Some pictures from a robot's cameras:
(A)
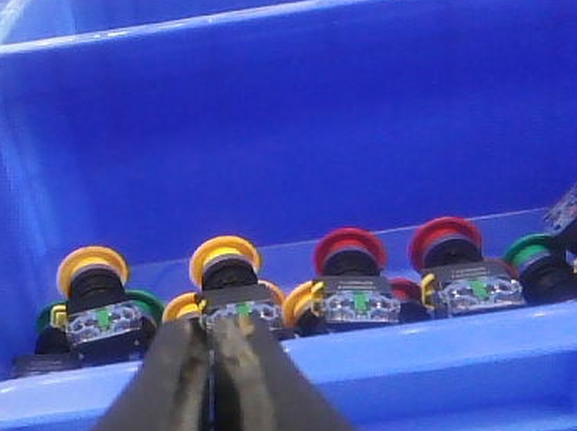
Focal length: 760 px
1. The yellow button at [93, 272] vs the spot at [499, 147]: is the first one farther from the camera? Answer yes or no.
No
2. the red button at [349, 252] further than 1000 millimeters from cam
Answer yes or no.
No
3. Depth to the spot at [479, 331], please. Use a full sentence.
The range from the camera to the spot at [479, 331] is 180 millimeters.
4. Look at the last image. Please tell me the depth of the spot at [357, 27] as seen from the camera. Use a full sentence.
From where the picture was taken, the spot at [357, 27] is about 453 millimeters away.
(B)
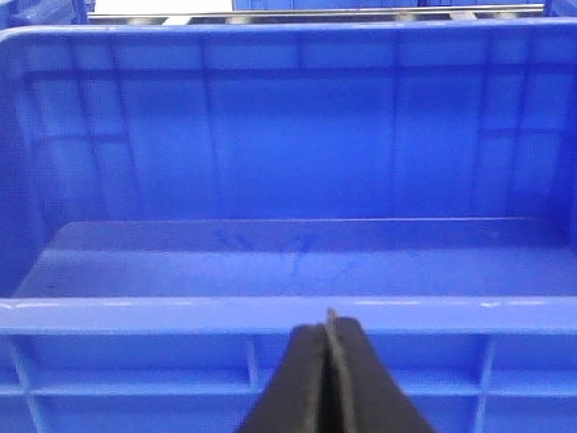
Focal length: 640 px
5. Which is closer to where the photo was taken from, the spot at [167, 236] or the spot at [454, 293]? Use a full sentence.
In the comparison between the spot at [167, 236] and the spot at [454, 293], the closer to the camera is the spot at [454, 293].
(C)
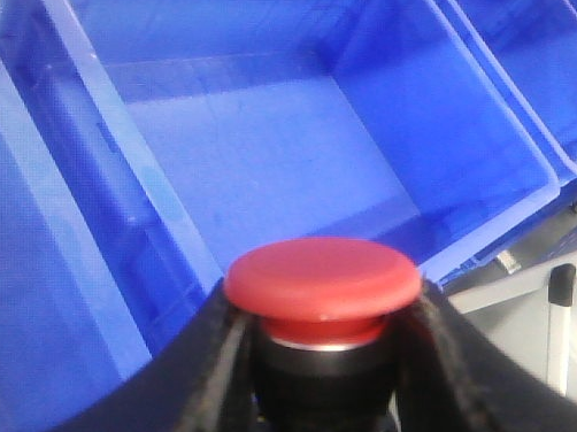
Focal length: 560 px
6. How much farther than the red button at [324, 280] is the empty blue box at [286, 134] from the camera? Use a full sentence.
With the red button at [324, 280] set to zero depth, the empty blue box at [286, 134] sits at 532 millimeters.
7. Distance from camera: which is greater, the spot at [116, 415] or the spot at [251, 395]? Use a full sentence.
Between the spot at [116, 415] and the spot at [251, 395], the greater distance from the camera belongs to the spot at [251, 395].
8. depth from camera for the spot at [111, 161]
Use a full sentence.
The z-distance from the camera to the spot at [111, 161] is 306 millimeters.
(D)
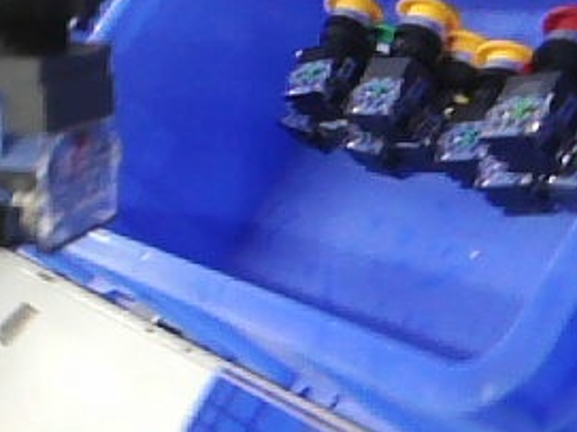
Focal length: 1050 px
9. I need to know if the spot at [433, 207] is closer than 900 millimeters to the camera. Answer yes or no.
Yes
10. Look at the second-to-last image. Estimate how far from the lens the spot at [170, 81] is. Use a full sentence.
From where the picture was taken, the spot at [170, 81] is about 553 millimeters away.
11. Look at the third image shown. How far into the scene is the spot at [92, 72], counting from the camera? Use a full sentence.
Along the camera's viewing axis, the spot at [92, 72] is 302 millimeters out.
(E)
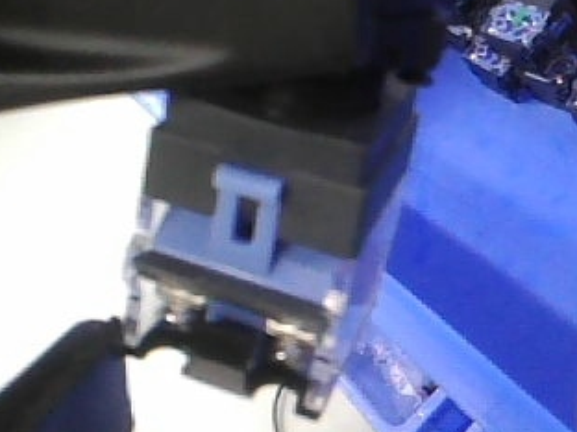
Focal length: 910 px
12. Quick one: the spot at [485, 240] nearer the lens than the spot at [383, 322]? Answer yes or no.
No
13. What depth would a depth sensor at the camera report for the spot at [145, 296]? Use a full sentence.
From where the picture was taken, the spot at [145, 296] is about 124 millimeters away.
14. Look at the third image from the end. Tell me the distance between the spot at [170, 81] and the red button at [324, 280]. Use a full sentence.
From the spot at [170, 81] to the red button at [324, 280] it is 504 millimeters.
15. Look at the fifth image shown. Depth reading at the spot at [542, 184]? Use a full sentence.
The distance between the camera and the spot at [542, 184] comes out to 478 millimeters.
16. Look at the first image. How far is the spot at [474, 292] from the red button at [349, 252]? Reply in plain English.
Straight-line distance, the spot at [474, 292] to the red button at [349, 252]: 67 millimeters.
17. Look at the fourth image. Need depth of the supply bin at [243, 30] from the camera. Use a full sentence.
The supply bin at [243, 30] appears at a camera distance of 676 millimeters.
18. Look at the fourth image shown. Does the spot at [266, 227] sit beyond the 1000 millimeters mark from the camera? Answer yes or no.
No
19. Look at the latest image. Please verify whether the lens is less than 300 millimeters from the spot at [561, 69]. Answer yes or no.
No
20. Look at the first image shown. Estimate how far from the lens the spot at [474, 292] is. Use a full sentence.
The range from the camera to the spot at [474, 292] is 367 millimeters.
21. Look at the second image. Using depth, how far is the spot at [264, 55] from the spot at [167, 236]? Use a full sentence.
The vector from the spot at [264, 55] to the spot at [167, 236] has a length of 163 millimeters.
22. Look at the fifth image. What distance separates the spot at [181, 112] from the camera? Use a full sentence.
The spot at [181, 112] lies at roughly 110 millimeters from the camera.
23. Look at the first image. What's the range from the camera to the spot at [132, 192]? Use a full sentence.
The depth at the spot at [132, 192] is 481 millimeters.
